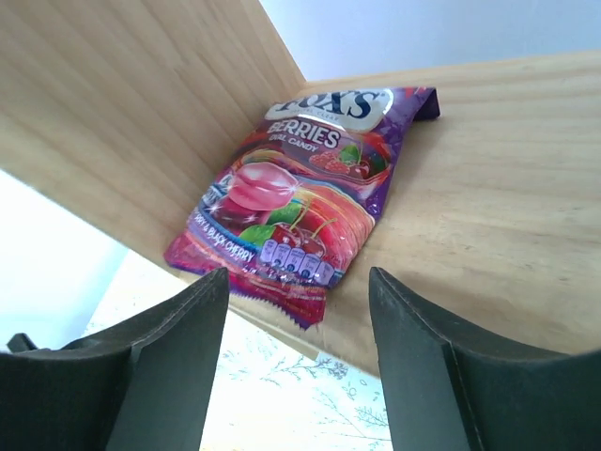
The range from the camera to the surface at column 371, row 42 is 14.8 inches.
The camera sees the surface at column 161, row 17 at a depth of 8.7 inches.
The estimated depth of the surface at column 431, row 378 from the camera is 3.0 inches.
Between the surface at column 270, row 353 and the surface at column 194, row 167, the one that comes first in depth is the surface at column 194, row 167.
